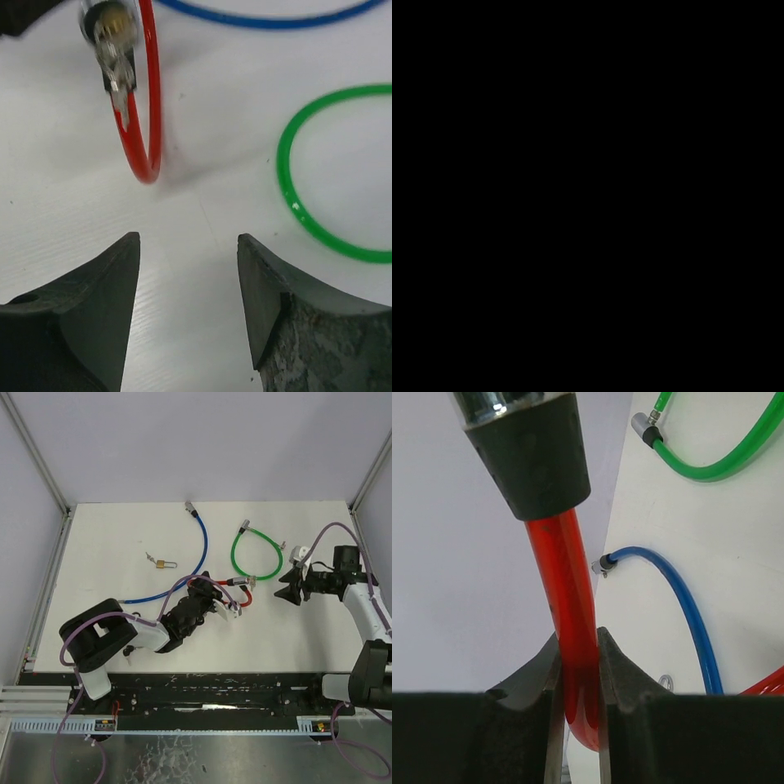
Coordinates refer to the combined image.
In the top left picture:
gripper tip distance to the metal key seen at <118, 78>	3.1 inches
